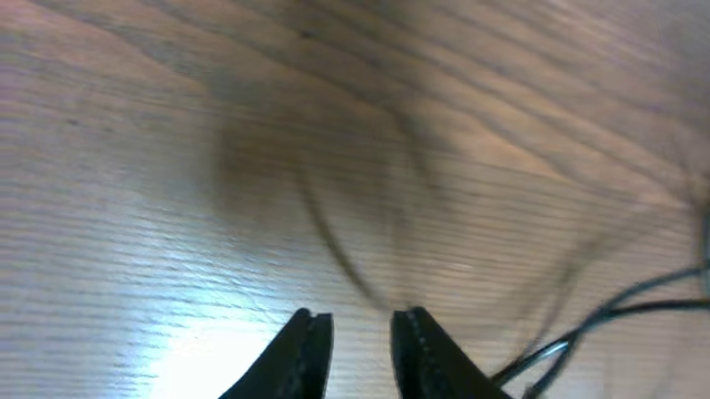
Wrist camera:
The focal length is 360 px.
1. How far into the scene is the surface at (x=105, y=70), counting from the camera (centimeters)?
12.7 cm
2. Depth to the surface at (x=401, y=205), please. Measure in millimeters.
166 mm
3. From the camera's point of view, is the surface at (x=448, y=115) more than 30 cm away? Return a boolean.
false
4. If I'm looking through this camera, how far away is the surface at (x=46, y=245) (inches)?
5.0 in
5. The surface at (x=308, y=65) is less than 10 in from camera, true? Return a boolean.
true
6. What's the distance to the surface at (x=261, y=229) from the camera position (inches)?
5.8 in
